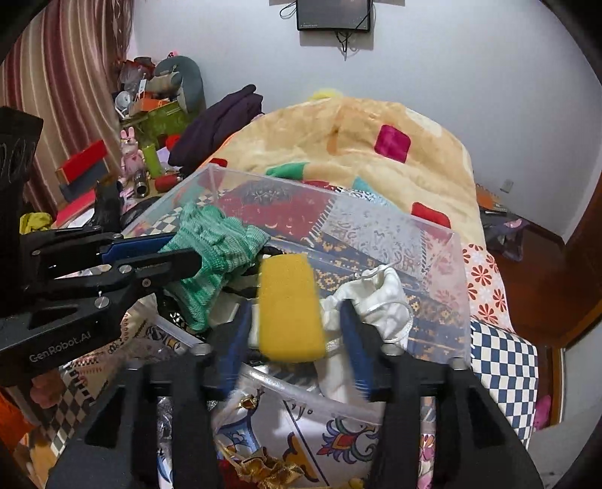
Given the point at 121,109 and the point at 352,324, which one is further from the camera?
the point at 121,109

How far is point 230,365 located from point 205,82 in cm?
184.7

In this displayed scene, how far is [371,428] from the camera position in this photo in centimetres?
12.5

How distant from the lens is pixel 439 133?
19.33 inches

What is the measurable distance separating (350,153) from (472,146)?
113.0 cm

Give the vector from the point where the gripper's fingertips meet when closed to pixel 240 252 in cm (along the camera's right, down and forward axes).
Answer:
(-4.1, -3.5, 4.0)

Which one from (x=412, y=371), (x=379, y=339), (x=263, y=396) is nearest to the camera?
(x=412, y=371)

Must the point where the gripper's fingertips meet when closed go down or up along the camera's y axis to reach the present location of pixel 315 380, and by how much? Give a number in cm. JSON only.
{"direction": "down", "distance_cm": 5.8}

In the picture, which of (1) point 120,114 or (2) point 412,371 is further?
(1) point 120,114

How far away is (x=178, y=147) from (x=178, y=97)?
0.966m

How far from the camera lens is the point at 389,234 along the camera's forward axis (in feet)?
0.656

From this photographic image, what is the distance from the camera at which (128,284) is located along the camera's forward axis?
88 millimetres

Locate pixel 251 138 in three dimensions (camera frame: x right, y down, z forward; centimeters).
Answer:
(-12.3, -31.5, 60.3)

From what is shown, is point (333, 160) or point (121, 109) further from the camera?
point (121, 109)

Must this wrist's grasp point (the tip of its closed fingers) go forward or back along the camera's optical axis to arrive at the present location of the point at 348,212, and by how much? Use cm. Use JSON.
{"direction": "forward", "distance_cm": 7.4}

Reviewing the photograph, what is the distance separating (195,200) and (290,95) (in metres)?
1.358

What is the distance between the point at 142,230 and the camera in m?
0.164

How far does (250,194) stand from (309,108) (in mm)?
478

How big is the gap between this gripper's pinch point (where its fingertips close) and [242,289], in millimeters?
69

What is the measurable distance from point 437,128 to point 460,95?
78.7cm

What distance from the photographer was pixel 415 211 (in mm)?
395

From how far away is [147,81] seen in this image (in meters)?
1.125

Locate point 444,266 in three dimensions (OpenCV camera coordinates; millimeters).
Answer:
(124, 14, 164)

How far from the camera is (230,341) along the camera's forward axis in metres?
0.084

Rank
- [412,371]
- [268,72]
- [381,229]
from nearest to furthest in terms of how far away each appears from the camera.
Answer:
[412,371] → [381,229] → [268,72]

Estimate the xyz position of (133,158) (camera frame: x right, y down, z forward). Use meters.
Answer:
(-0.736, -0.413, 0.814)

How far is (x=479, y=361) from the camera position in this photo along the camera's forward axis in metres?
0.150
